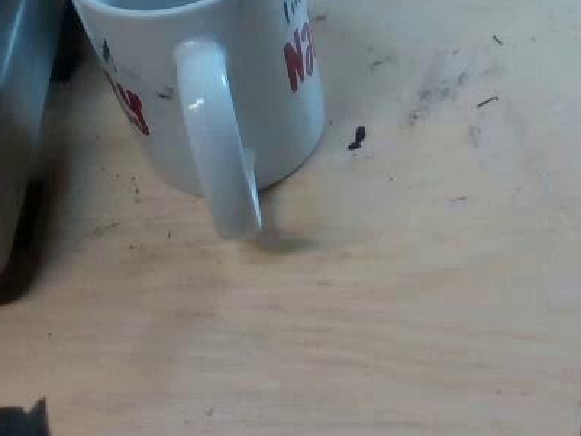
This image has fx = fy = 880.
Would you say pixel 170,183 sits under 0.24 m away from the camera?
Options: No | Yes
No
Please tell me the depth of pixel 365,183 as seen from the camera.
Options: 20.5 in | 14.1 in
14.1 in
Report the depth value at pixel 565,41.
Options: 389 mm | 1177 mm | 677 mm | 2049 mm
389 mm
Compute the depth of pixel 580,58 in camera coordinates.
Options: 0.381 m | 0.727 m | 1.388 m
0.381 m
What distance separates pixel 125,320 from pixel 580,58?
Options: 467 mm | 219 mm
219 mm
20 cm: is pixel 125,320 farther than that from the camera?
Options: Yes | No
Yes
